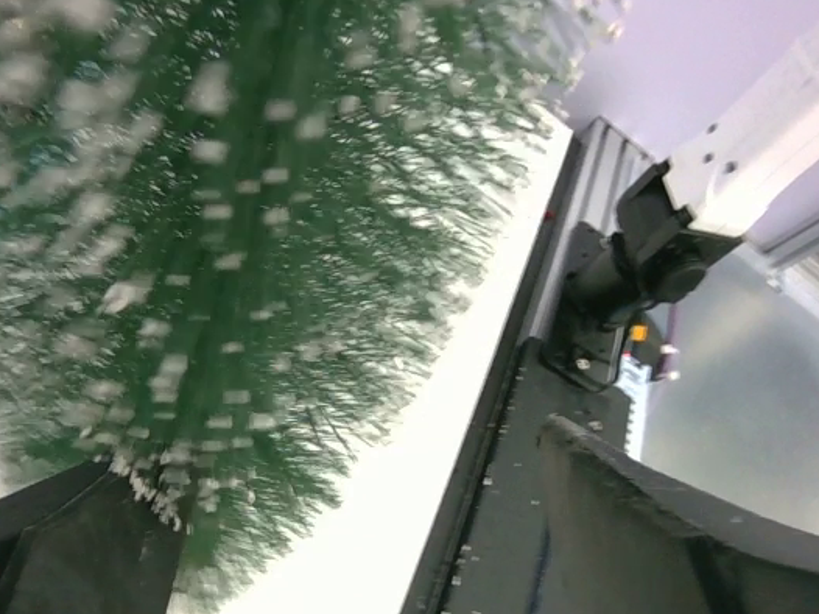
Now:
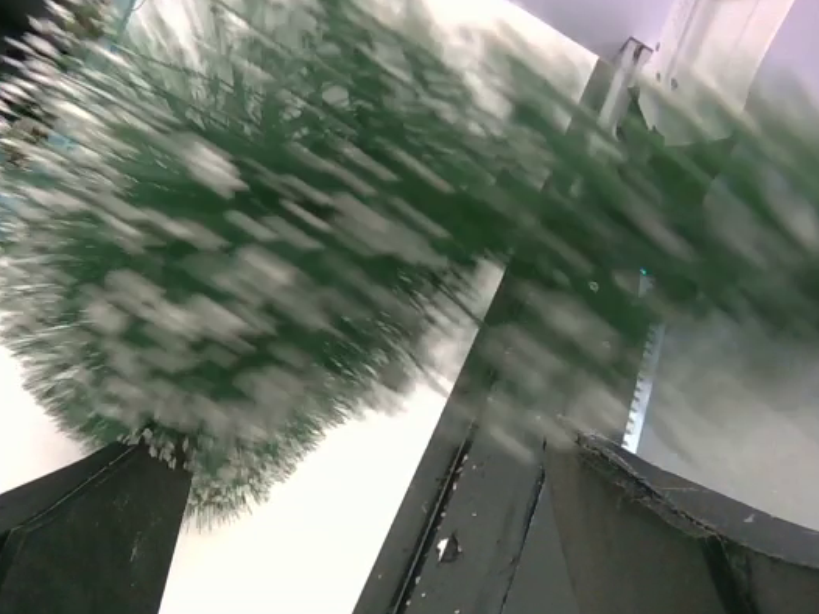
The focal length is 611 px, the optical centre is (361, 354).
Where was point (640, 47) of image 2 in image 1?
[607, 127]
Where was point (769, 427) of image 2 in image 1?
hidden
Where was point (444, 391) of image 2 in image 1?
[443, 473]
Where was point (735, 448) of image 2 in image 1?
hidden
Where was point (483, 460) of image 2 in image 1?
[483, 551]
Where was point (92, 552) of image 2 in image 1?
on the gripper
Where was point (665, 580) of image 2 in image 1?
on the gripper
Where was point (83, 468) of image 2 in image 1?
on the gripper
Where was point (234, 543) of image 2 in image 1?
out of view
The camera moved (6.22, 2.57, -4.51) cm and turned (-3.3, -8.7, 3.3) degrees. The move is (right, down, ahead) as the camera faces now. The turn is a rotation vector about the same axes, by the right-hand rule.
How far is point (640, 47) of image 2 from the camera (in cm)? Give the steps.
Match in image 1: (607, 127)
Lens distortion: small
Without the rotation = (607, 127) rotated by (3.3, 8.7, -3.3) degrees = (714, 48)
Shift in x = 714 − 640 = 74 px
Pixels from centre = 714 − 361 = 353 px
Depth = (focal length × move right − pixels from centre × move ahead) / shift = (611 × 6.22 − 353 × (-4.51)) / 74 = (3800.42 − (-1592.03)) / 74 = 5392.45 / 74 = 72.9 cm
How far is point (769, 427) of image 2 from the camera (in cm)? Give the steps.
Match in image 1: hidden, so can't triangulate
Estimated depth ≈ 53.5 cm
